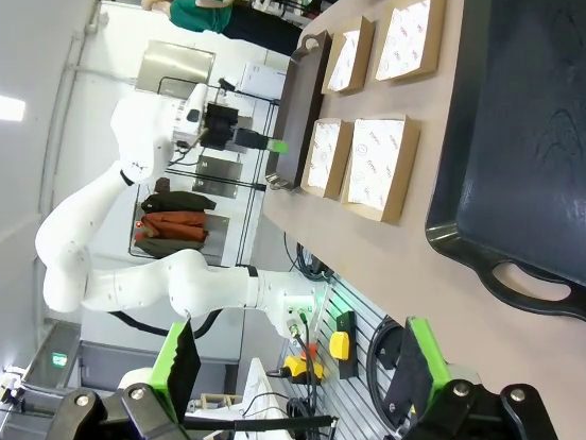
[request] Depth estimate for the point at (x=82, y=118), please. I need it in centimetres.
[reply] 377.3 cm
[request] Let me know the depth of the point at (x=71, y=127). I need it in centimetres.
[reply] 375.7 cm
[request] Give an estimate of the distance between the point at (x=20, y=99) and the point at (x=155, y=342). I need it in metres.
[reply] 3.188 m
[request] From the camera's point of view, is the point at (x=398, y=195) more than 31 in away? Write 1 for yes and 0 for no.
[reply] 0
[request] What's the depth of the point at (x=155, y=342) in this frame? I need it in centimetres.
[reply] 439.6 cm
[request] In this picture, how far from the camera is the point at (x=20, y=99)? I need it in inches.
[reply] 99.7 in
